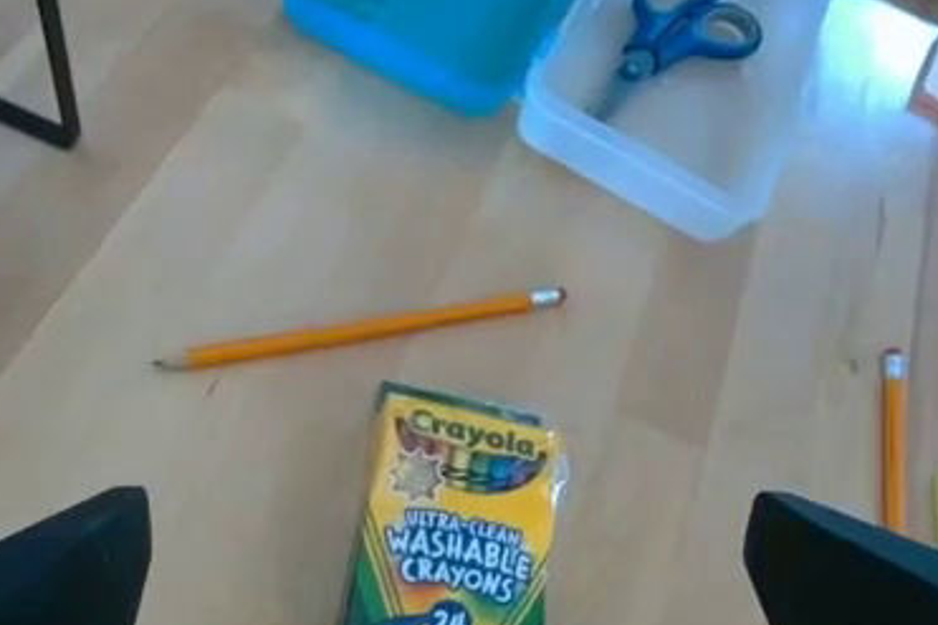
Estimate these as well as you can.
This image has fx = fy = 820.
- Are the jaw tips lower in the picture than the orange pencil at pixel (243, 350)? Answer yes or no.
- yes
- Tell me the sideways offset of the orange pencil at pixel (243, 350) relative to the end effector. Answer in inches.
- left 2.5 in
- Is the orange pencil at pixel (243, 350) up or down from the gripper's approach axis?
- down
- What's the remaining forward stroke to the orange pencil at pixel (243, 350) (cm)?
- 23.2 cm
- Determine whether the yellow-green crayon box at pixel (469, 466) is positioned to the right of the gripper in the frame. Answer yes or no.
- yes
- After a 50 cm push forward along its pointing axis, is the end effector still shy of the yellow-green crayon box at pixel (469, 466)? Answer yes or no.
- no
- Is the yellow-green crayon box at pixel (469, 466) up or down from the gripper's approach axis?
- down
